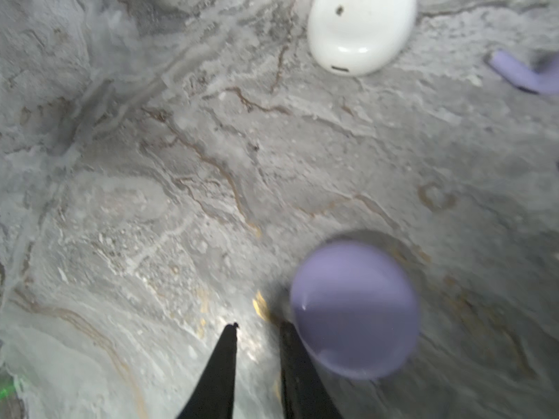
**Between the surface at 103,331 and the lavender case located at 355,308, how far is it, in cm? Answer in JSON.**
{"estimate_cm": 14.6}

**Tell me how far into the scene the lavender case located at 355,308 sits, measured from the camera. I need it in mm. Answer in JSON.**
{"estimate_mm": 90}

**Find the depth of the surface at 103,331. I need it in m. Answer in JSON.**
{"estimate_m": 0.135}

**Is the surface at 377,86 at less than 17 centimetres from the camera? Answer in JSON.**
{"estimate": true}

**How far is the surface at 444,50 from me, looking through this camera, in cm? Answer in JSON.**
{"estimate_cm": 11.9}

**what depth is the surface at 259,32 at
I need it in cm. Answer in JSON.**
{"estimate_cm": 14.1}

